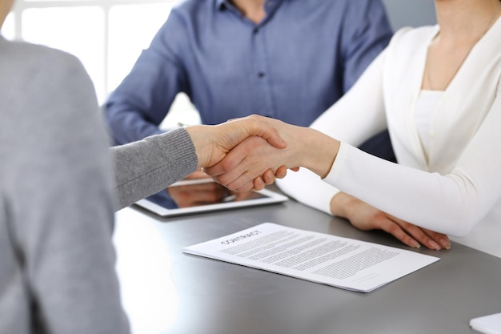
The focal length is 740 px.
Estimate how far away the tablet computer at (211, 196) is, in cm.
184.1
